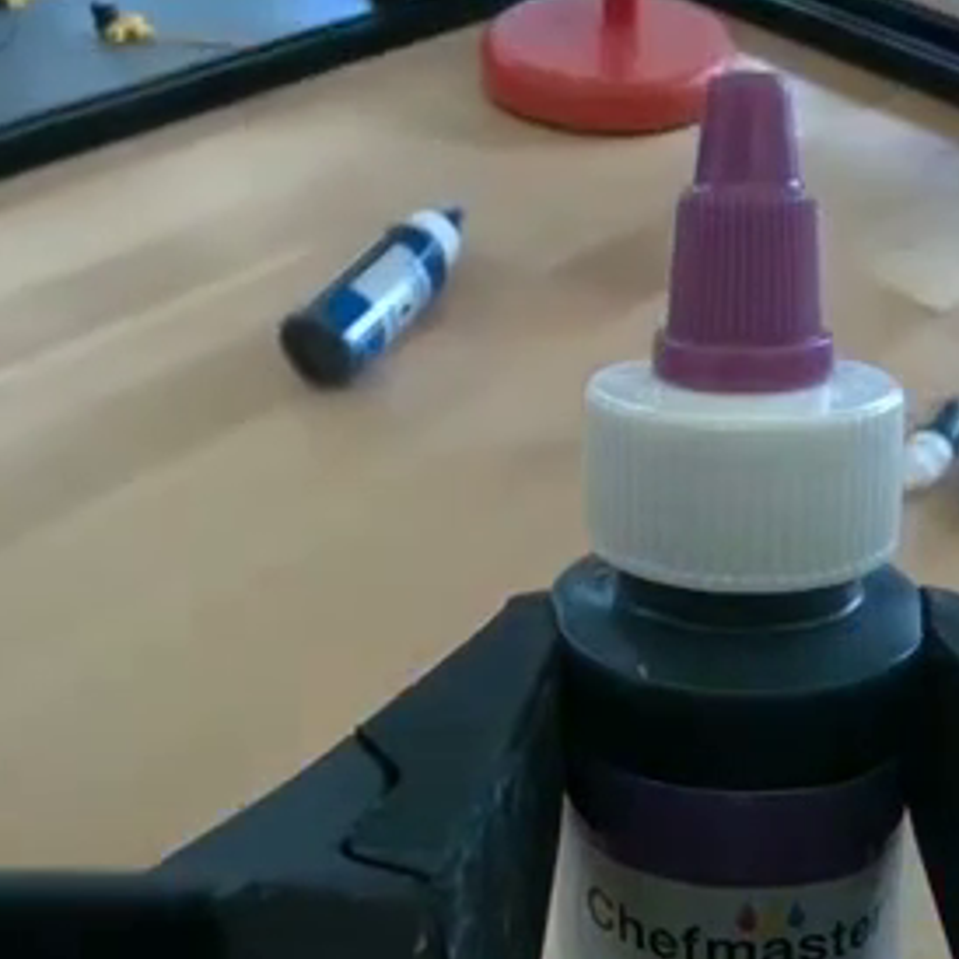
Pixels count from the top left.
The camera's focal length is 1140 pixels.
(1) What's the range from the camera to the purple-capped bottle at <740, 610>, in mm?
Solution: 92
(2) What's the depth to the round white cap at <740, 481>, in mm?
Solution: 88
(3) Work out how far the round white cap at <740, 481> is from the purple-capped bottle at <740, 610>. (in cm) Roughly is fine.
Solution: 1
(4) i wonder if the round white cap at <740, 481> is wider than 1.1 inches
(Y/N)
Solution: N
